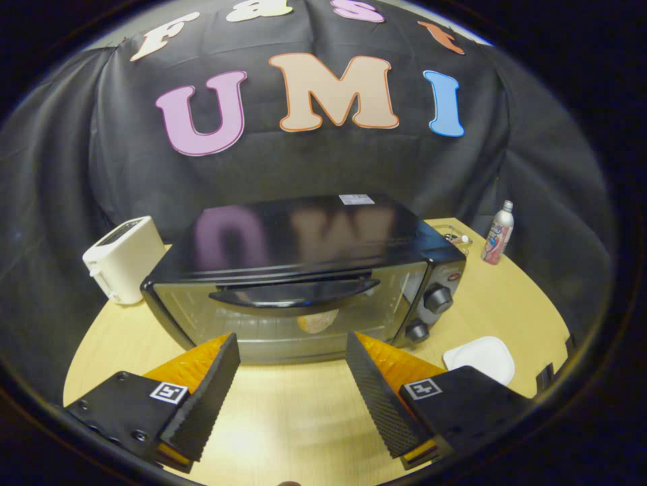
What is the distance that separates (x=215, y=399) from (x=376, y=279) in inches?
6.39

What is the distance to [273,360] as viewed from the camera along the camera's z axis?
0.863 ft

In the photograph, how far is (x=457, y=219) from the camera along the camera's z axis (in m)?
0.769

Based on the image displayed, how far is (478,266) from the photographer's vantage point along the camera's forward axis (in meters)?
0.476

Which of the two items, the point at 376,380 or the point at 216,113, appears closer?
the point at 376,380

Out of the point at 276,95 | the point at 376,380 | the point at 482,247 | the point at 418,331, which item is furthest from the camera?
the point at 482,247

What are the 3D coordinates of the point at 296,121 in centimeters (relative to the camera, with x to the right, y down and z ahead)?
(-6.3, -38.4, 52.0)

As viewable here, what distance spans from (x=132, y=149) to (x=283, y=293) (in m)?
0.791

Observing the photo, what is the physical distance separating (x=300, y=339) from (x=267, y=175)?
0.533 m

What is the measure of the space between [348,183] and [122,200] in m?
0.815

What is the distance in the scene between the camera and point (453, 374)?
6.8cm

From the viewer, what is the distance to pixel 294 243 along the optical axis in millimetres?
222

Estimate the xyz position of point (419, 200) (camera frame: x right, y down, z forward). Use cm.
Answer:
(33.7, -17.1, 70.6)

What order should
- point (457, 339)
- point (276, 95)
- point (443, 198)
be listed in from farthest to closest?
point (443, 198), point (276, 95), point (457, 339)

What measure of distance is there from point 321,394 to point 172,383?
24.5cm

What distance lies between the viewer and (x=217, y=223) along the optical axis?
271 millimetres

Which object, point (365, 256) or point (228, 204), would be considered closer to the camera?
point (365, 256)

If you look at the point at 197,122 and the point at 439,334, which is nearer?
the point at 439,334

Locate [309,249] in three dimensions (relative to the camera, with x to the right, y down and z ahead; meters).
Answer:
(-0.013, 0.007, 0.211)

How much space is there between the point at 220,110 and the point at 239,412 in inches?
30.52

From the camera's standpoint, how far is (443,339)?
11.90 inches

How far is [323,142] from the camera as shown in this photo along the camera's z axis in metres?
0.567

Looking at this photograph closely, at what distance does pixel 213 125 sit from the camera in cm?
49.4
